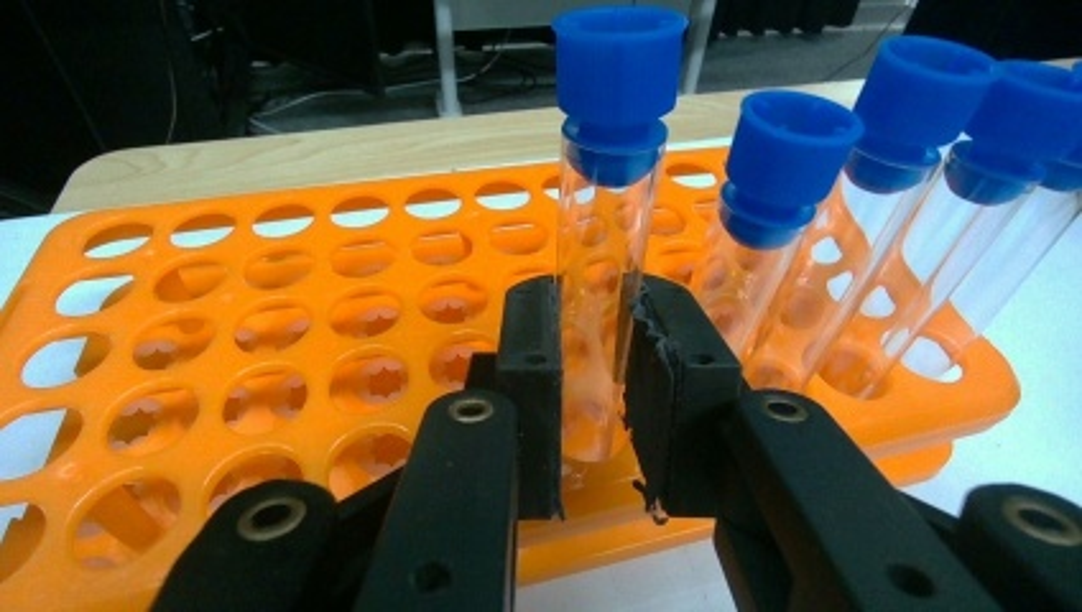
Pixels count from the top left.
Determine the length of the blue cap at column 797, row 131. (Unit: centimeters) 2.3
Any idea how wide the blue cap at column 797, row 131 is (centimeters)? 1.5
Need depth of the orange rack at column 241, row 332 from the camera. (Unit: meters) 0.137
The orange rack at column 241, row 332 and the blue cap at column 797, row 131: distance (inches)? 5.1
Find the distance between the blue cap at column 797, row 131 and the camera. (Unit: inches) 3.1
